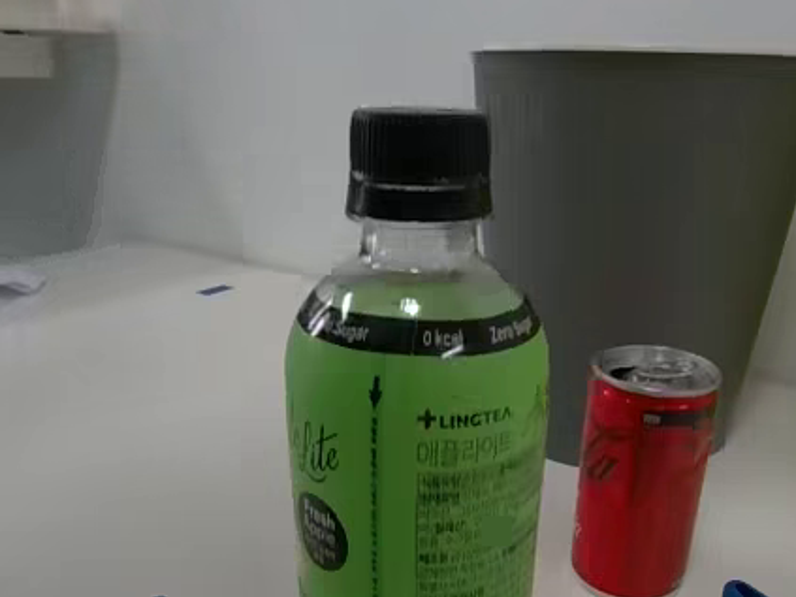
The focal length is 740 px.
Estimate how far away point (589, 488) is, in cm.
31.5
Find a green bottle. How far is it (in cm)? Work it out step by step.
Position in the image: (420, 547)
Opposite edges: (292, 492), (541, 492)
Size in the image = 541 - 292 = 249 px
Actual size ~ 5.9 cm
Depth = focal length * actual size / size in the image = 740 * 5.9 / 249 = 17.5 cm
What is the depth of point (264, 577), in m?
0.339
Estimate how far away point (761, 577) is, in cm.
34.4
